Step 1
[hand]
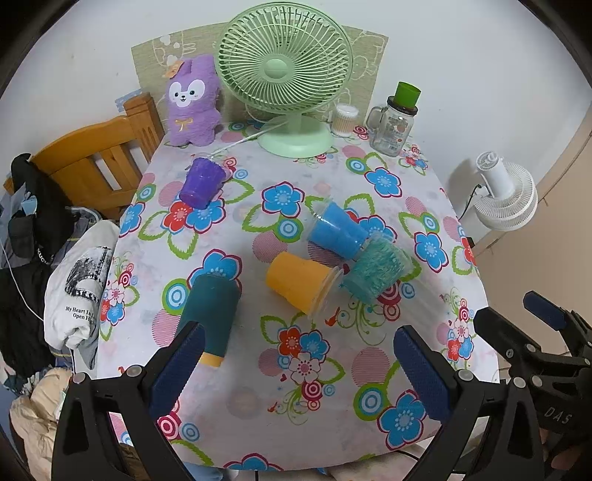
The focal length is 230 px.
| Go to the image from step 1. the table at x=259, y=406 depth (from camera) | 24.4cm |
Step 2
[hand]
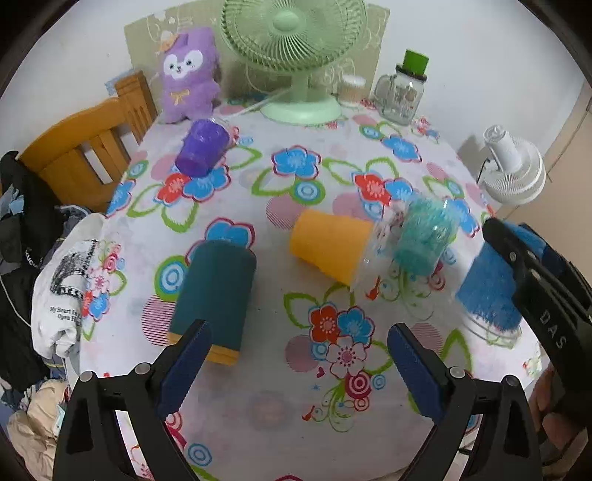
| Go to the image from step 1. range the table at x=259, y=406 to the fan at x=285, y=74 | 45.9cm |
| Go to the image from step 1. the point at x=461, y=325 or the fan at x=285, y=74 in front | the fan at x=285, y=74 |
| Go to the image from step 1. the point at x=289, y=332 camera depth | 29.4cm |
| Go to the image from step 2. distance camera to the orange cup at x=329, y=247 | 20.2cm |
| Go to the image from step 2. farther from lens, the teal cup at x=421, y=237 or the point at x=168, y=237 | the point at x=168, y=237 |
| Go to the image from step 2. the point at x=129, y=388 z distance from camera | 5.3cm |
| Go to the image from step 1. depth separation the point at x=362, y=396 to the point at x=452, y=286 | 8.3cm |
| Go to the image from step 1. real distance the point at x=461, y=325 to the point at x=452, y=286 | 7.4cm |
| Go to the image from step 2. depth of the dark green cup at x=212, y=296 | 17.7cm |
